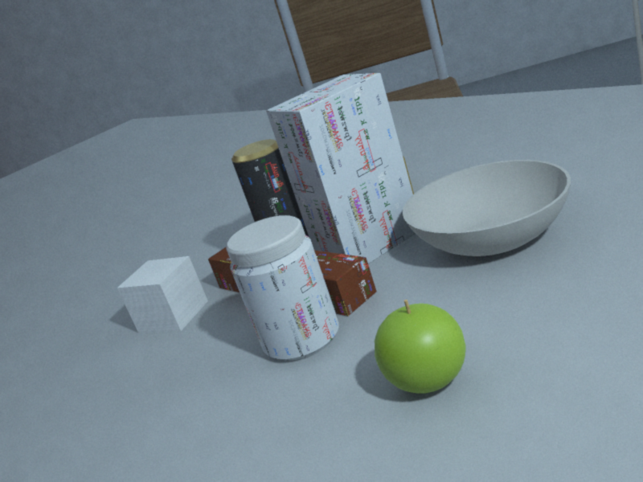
Q1. What's the camera's distance to the block at column 163, row 295?
A1. around 26.6 inches

Q2. How far is the box at column 346, row 165 from me, looking through this camera?
A2. around 26.1 inches

Q3. Point column 330, row 377 closer than the bowl at column 489, row 206? (yes/no)
A3. yes

